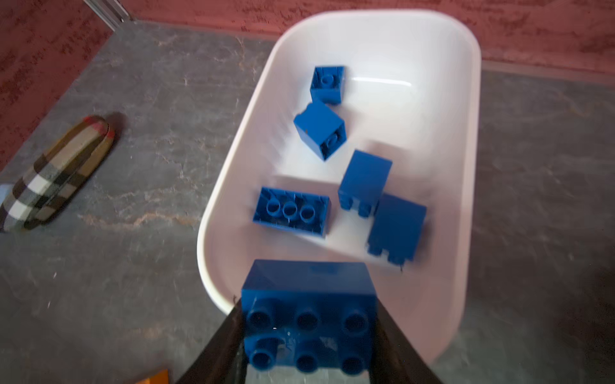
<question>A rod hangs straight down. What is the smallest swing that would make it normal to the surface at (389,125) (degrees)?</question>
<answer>2 degrees</answer>
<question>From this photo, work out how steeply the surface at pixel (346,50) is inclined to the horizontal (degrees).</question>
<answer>80 degrees</answer>
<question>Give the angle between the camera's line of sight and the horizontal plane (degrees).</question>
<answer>67 degrees</answer>
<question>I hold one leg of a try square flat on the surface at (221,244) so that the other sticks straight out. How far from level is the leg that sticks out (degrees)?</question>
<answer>14 degrees</answer>
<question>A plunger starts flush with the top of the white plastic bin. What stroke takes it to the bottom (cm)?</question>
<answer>6.3 cm</answer>
